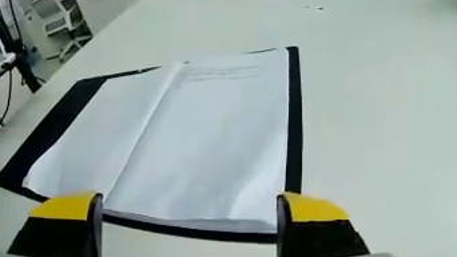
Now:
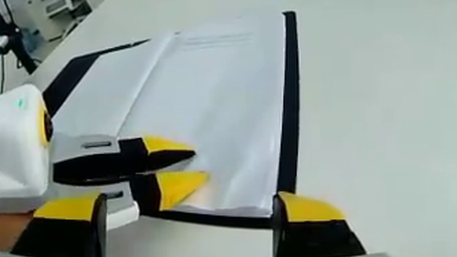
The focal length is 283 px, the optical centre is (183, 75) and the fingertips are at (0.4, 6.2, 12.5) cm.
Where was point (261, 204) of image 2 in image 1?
[267, 218]
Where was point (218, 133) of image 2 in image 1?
[226, 157]
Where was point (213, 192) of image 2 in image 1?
[220, 205]
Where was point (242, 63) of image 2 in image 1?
[249, 94]
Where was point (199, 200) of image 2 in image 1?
[208, 216]
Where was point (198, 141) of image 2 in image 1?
[206, 165]
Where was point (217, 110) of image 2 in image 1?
[224, 138]
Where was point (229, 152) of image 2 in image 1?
[236, 173]
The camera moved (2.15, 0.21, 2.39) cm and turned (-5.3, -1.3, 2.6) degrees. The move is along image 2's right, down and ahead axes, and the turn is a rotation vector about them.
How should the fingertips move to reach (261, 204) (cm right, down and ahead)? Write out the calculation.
In image 1: (267, 218)
Lens distortion: too large to triangulate
Depth ~ 18.7 cm
Right of the camera ~ 5.7 cm
Down from the camera ~ 9.4 cm
Offset = (right, down, depth) - fingertips = (5.7, 9.4, 18.7) - (0.4, 6.2, 12.5) = (5.3, 3.2, 6.2) cm
Between the fingers? no
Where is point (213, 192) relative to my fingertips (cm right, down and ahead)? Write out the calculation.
In image 1: (220, 205)
Lens distortion: too large to triangulate
Depth ~ 21.2 cm
Right of the camera ~ 2.4 cm
Down from the camera ~ 9.3 cm
Offset = (right, down, depth) - fingertips = (2.4, 9.3, 21.2) - (0.4, 6.2, 12.5) = (2.0, 3.1, 8.7) cm
Between the fingers? no
